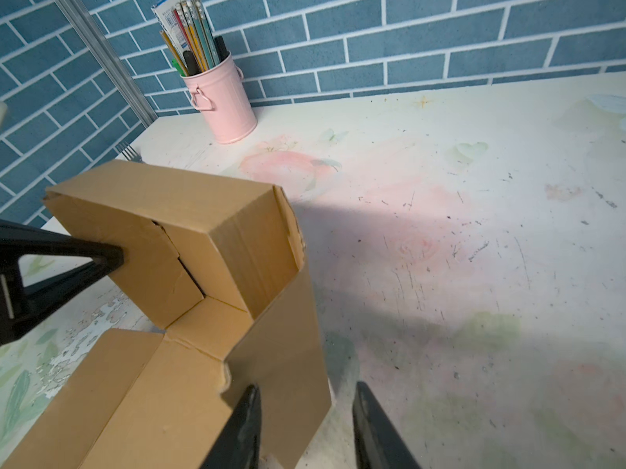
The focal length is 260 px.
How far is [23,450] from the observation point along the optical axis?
17.7 centimetres

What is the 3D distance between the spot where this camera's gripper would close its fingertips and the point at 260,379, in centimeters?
1.9

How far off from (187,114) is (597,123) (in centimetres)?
75.3

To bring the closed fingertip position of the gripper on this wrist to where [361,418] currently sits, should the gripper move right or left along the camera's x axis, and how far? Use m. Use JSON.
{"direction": "right", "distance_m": 0.019}

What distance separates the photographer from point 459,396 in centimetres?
19.1

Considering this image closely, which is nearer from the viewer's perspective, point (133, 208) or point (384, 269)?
point (133, 208)

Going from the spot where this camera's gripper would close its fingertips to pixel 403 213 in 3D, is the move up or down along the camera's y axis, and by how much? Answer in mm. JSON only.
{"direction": "up", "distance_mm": 75}

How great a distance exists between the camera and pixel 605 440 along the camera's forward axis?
0.16 m

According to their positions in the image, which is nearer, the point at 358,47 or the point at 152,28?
the point at 358,47

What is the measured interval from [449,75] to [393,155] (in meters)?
0.18

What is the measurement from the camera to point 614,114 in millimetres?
325

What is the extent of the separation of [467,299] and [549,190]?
0.500ft

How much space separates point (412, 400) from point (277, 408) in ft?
0.41

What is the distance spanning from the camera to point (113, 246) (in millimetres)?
204

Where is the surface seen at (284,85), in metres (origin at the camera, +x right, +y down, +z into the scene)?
(-0.059, -0.282, 0.548)

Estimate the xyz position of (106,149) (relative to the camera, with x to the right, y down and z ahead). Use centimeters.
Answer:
(-52.2, -19.9, 65.5)

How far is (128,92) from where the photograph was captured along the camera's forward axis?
67.8cm

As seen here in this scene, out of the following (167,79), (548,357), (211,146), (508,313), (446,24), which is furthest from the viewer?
(167,79)

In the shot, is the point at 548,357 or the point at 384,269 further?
the point at 384,269

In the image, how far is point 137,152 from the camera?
0.61m

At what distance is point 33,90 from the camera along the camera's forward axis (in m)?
0.53

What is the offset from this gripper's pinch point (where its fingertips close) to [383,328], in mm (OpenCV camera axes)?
(66, 24, 140)

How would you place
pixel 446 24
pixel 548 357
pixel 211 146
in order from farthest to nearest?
1. pixel 211 146
2. pixel 446 24
3. pixel 548 357

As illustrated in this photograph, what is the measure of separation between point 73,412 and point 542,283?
1.293ft

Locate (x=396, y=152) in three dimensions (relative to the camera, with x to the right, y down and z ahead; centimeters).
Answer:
(11.6, -10.6, 37.8)

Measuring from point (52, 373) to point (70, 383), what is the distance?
122 millimetres

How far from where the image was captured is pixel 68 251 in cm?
17.6
